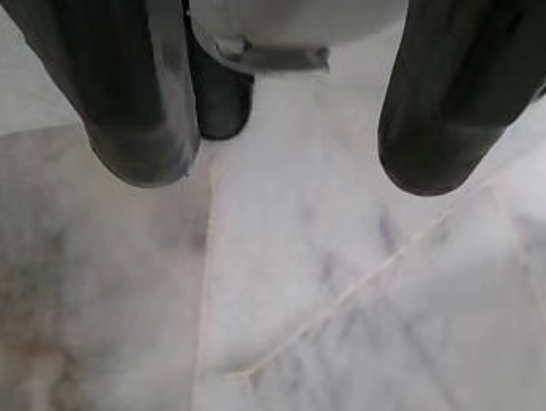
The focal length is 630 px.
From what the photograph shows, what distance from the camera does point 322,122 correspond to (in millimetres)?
616

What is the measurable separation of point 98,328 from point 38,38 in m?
0.58

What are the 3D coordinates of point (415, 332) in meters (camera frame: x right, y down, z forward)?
(0.147, 0.131, 0.635)

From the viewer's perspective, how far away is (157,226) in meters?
0.61

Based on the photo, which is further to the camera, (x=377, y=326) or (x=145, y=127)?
(x=377, y=326)

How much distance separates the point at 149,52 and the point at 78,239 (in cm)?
56.8

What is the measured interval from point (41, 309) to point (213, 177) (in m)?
0.21

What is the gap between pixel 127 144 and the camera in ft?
0.27

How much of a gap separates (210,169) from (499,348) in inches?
13.80

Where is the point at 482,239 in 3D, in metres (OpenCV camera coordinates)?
(0.215, 0.035, 0.634)

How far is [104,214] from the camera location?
0.60 metres

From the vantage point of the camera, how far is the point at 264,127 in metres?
0.61

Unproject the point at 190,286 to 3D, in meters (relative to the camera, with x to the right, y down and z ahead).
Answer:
(-0.081, 0.081, 0.615)

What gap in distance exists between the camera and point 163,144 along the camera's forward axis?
8.6 cm

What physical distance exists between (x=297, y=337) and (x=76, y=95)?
1.886 feet

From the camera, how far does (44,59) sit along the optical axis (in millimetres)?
68

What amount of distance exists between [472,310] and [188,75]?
60.1 cm

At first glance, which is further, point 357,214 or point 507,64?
point 357,214

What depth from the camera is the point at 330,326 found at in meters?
0.63

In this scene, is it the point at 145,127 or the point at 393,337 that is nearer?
the point at 145,127

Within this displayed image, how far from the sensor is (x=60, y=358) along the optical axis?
611 mm
